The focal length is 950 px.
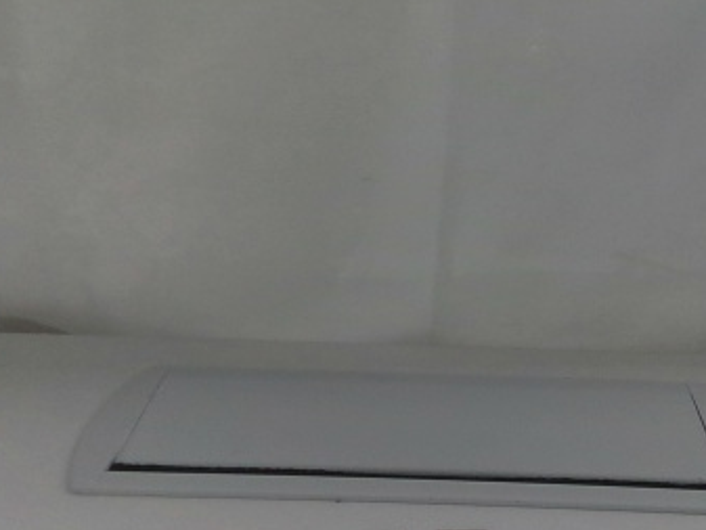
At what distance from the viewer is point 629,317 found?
1.926 ft

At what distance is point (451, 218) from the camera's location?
56.9 centimetres

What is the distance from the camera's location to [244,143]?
22.24 inches

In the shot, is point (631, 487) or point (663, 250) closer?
point (631, 487)

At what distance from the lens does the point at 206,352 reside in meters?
0.603

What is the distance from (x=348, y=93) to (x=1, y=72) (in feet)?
0.651

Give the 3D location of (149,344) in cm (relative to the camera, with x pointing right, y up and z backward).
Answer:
(-12.5, -5.0, -60.7)

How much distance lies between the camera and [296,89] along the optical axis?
0.545 metres

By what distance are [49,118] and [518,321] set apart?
1.006 feet

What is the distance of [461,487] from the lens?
1.476 ft

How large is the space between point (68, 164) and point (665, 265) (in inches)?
14.41

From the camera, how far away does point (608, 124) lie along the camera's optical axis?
0.532 m

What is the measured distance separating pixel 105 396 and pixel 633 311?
0.318 m

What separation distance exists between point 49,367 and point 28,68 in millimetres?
172

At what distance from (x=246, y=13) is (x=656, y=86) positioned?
0.232 m

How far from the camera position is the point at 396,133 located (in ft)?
1.801

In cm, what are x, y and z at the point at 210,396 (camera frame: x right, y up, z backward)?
(-7.8, -7.3, -53.8)

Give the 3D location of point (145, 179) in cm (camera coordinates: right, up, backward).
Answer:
(-12.3, 5.2, -58.5)

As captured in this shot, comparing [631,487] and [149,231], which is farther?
[149,231]

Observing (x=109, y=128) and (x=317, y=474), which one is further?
(x=109, y=128)

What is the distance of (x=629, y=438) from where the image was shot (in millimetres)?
483
